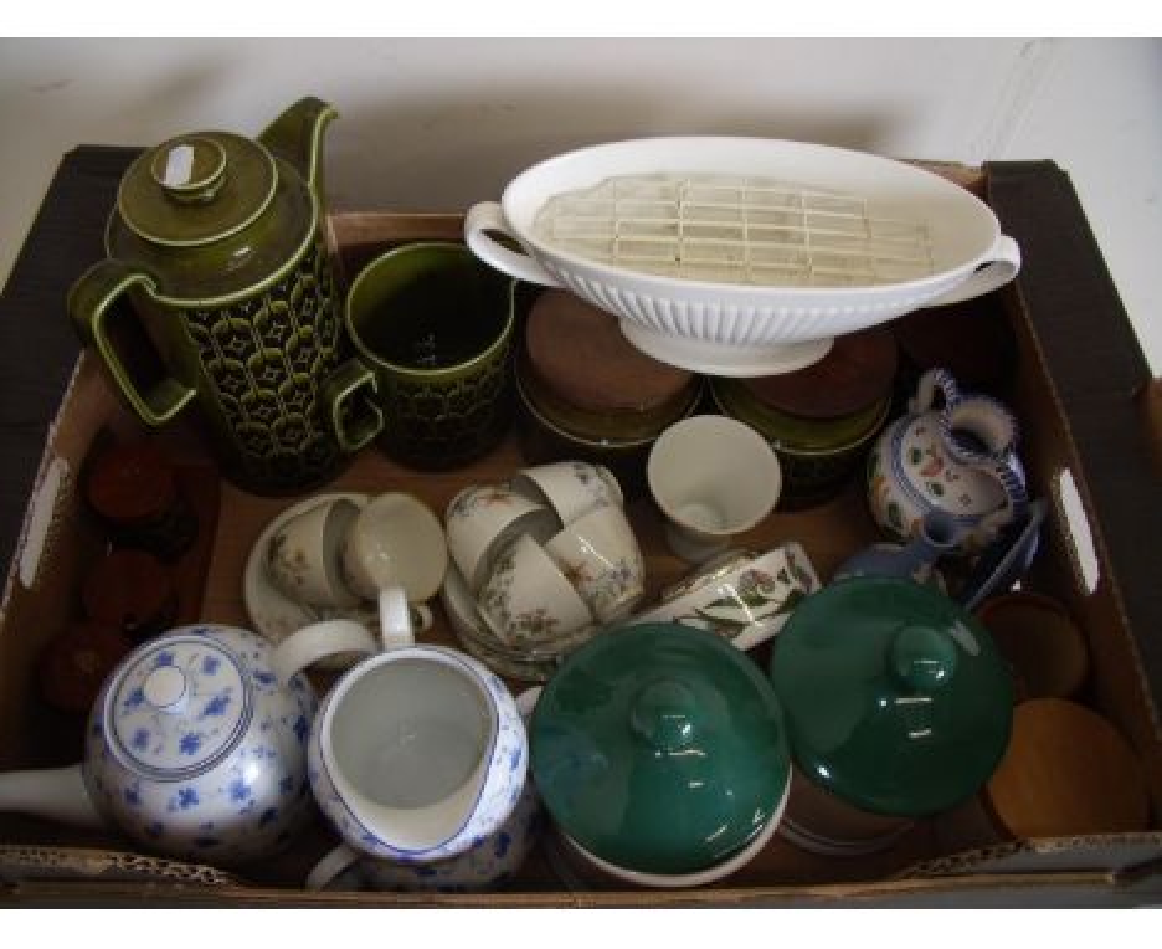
Q: The floral patterned cup @ column 741, row 594 is how far from the camera?
A: It's 849 mm away.
Q: How long would a straight line from the white porcelain dish @ column 733, row 301 to the green ceramic coffee pot @ column 227, row 296 be?
A: About 261 mm.
Q: Tell me how far into the scene the spot at pixel column 820, row 624 sits, measured from the camera.
A: That's 804 mm.
Q: Kindly provide the distance between the floral patterned cup @ column 741, row 594 and the blue and white pottery @ column 448, row 870.
A: Somewhere around 216 mm.
Q: Please estimate how far the spot at pixel column 391, row 259 lies from the spot at pixel column 820, row 624.
A: About 340 mm.
Q: how far away is the green ceramic coffee pot @ column 227, row 296 from the camera in this shot
A: 791 mm, roughly.
